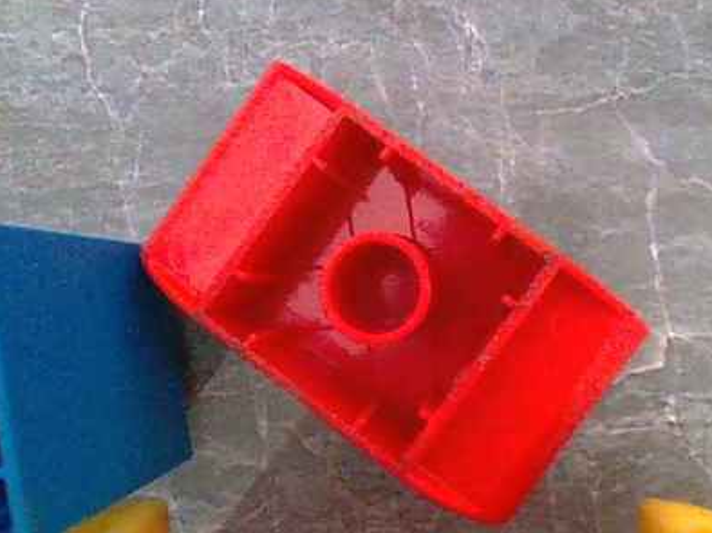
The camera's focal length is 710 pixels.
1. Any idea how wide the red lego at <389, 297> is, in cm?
3.2 cm
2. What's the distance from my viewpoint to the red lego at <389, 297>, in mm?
87 mm
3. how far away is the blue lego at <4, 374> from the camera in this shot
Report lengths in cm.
6.7 cm
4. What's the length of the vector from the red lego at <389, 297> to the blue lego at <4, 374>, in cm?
4.2 cm
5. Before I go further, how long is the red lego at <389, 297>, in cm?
5.7 cm
